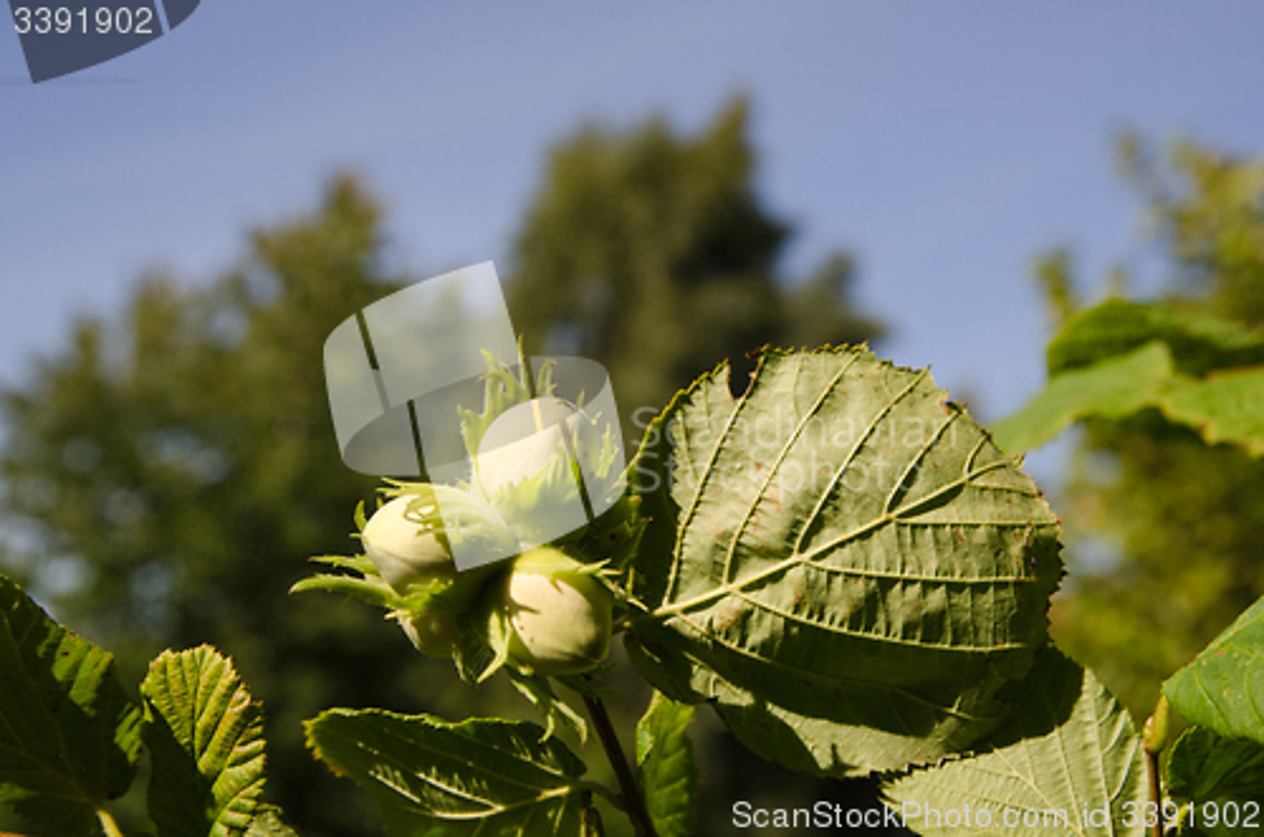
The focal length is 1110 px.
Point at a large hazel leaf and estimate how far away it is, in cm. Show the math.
Location: (835, 562)
Endpoints: (653, 426), (1002, 704)
Apparent size = √((1002 - 653)² + (704 - 426)²) = 446 px
Actual size ≈ 6.9 cm
Distance from the camera = focal length × actual size / apparent size = 1110 × 6.9 / 446 = 17.2 cm
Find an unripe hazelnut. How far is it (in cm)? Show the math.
Location: (557, 615)
Endpoints: (537, 549), (572, 673)
Apparent size = √((572 - 537)² + (673 - 549)²) = 129 px
Actual size ≈ 1.8 cm
Distance from the camera = focal length × actual size / apparent size = 1110 × 1.8 / 129 = 15.5 cm
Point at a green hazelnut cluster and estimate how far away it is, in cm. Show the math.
Location: (506, 542)
Endpoints: (456, 666), (567, 400)
Apparent size = √((567 - 456)² + (666 - 400)²) = 288 px
Actual size ≈ 4.3 cm
Distance from the camera = focal length × actual size / apparent size = 1110 × 4.3 / 288 = 16.6 cm
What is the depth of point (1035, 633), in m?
0.169
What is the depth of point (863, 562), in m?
0.171
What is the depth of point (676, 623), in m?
0.175
